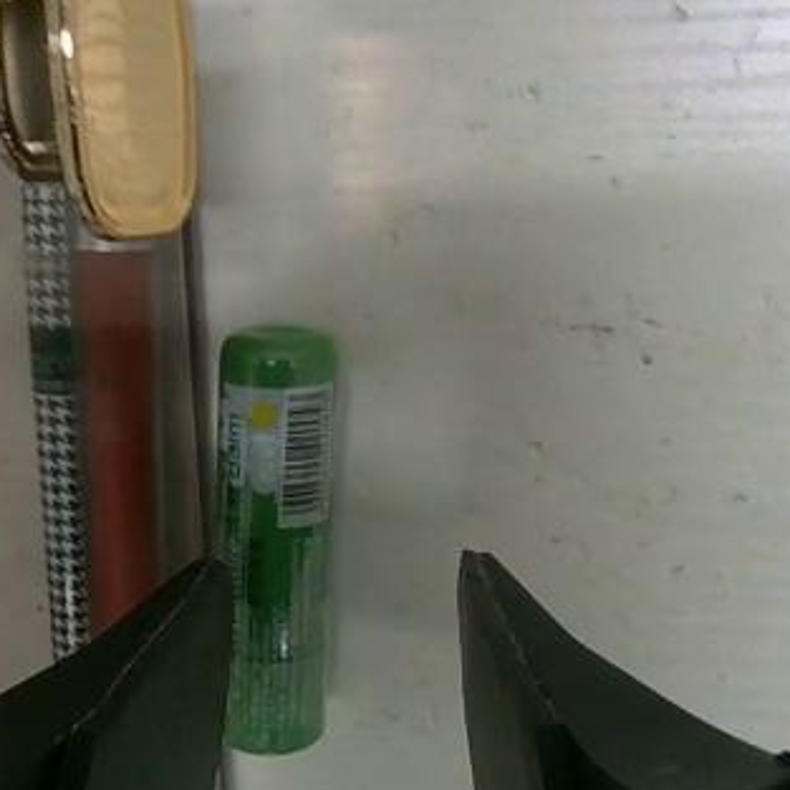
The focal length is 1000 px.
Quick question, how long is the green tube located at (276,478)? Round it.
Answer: About 7cm, I think.
